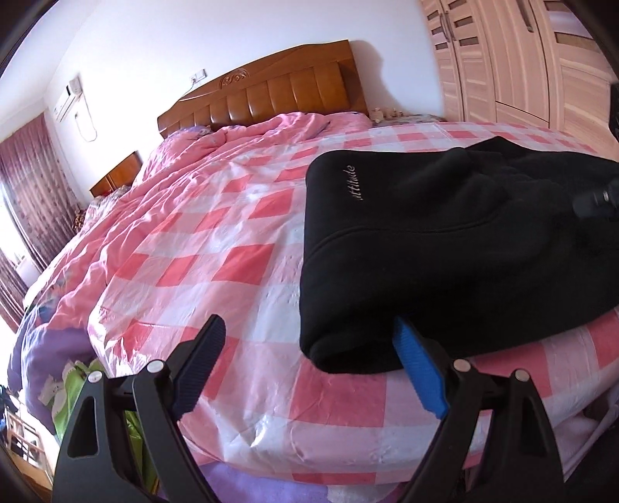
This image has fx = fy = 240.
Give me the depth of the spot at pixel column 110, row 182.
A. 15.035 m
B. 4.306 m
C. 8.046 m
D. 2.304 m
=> D
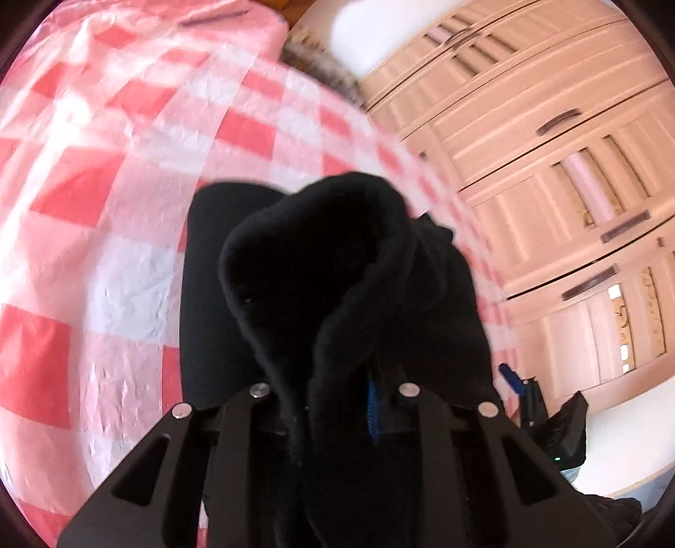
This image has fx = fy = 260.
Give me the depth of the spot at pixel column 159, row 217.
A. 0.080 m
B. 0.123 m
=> B
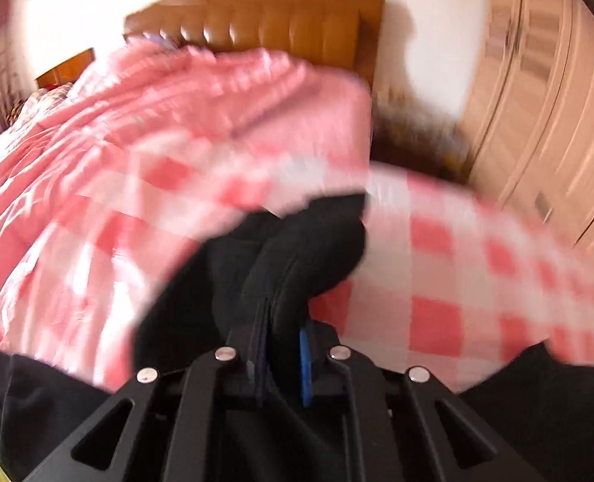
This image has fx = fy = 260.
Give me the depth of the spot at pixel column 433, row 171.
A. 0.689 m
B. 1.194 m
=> B
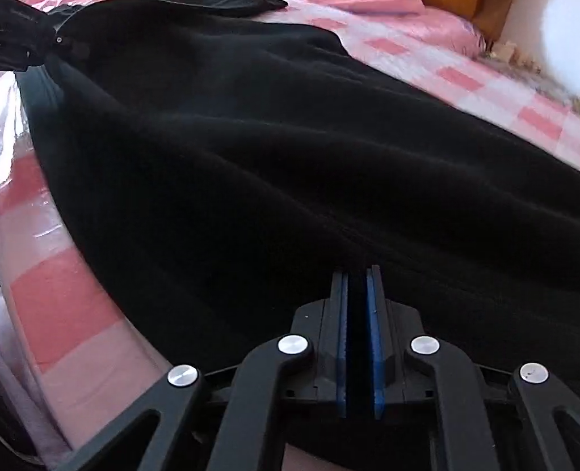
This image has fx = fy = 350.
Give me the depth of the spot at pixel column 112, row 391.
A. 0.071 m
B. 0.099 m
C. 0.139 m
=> C
